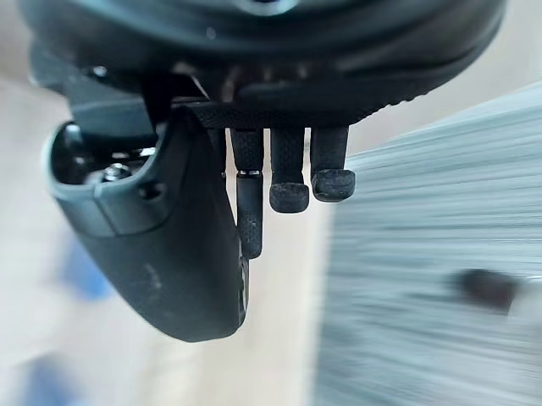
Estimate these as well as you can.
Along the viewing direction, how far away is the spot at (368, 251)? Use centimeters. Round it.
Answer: It's about 62 centimeters away.
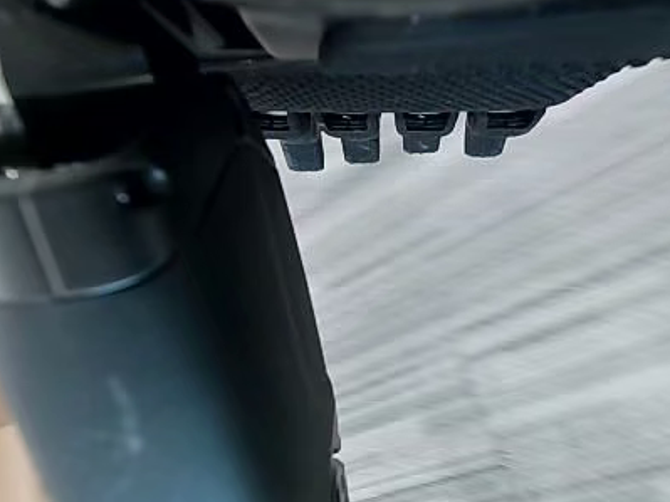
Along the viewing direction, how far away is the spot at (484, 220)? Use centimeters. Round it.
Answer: It's about 64 centimeters away.
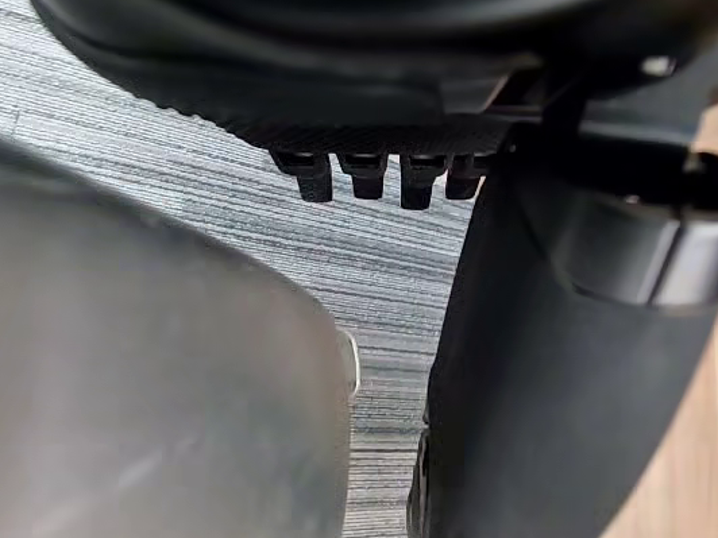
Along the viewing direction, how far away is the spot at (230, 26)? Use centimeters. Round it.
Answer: It's about 4 centimeters away.
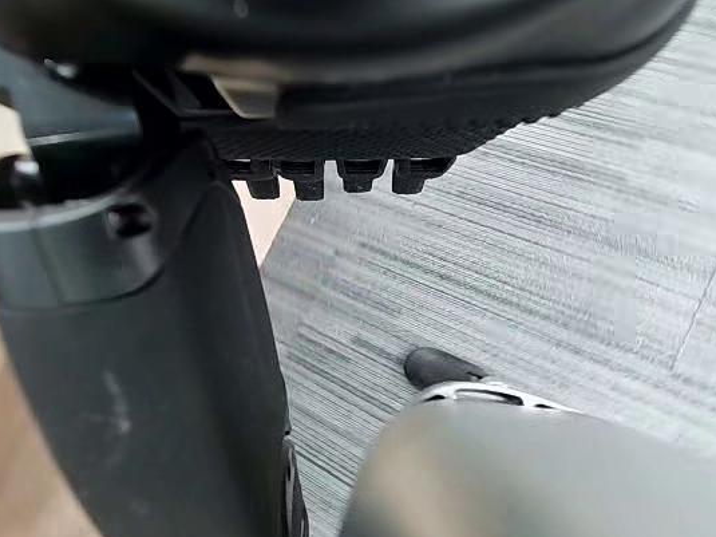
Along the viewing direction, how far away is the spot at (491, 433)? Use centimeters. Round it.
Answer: It's about 14 centimeters away.
